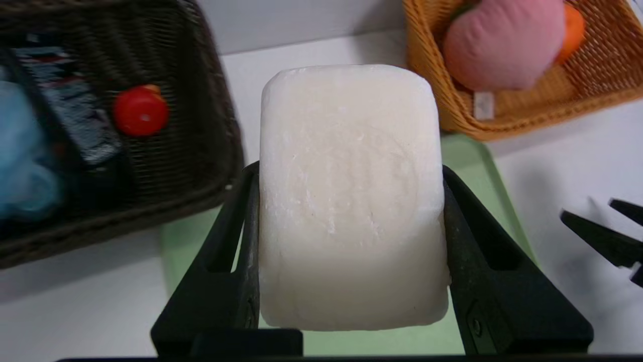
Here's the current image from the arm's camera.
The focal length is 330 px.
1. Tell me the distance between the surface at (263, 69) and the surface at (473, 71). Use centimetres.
24.2 centimetres or so.
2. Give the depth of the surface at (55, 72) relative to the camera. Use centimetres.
I'd estimate 26.6 centimetres.
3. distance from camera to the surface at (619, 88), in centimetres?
That's 40.3 centimetres.
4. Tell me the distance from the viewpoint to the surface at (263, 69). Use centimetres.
38.5 centimetres or so.
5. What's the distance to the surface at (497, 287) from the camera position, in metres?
Depth: 0.068 metres.
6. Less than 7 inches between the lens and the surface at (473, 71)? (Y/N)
N
